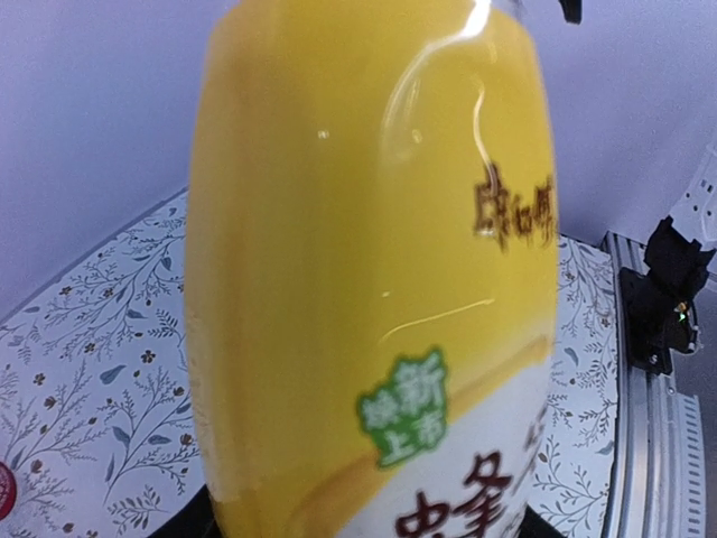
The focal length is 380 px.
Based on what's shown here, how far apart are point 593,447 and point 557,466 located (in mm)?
49

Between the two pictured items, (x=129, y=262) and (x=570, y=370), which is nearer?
(x=570, y=370)

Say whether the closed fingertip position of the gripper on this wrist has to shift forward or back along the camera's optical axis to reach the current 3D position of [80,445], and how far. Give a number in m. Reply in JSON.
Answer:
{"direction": "forward", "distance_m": 0.174}

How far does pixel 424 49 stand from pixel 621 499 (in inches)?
15.59

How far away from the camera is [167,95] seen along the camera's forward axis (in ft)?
1.79

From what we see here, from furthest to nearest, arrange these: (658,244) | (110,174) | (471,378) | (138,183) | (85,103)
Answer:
(138,183) → (110,174) → (85,103) → (658,244) → (471,378)

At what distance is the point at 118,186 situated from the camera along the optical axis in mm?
523

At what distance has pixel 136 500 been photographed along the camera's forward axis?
24.1 centimetres

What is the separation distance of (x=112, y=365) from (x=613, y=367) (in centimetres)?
56.2

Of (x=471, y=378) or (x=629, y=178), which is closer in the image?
(x=471, y=378)

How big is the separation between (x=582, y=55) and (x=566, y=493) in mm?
574

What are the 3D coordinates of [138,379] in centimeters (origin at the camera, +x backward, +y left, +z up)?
(-33.4, 22.0, -11.7)

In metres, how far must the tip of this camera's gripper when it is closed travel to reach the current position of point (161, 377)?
0.32

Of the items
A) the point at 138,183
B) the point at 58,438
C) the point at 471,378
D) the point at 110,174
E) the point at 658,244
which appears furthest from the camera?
the point at 138,183

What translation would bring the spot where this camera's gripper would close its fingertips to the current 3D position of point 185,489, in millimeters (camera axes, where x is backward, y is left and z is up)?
(-164, 141, -134)

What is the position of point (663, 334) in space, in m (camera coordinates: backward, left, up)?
(-0.394, -0.417, -0.095)

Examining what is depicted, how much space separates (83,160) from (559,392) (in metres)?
0.68

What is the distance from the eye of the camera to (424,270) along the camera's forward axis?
0.05m

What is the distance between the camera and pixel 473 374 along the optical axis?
53 millimetres

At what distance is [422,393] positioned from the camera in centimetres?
5.2

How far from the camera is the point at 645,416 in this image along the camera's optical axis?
31.3 centimetres

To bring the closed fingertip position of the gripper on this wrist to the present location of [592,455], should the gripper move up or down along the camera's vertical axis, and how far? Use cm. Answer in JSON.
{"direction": "down", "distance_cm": 13.2}

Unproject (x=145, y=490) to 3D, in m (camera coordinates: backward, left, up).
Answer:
(-0.250, 0.176, -0.190)

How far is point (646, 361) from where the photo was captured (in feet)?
1.19

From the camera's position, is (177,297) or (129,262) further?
(129,262)

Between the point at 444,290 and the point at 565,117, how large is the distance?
2.012 ft

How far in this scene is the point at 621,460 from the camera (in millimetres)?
278
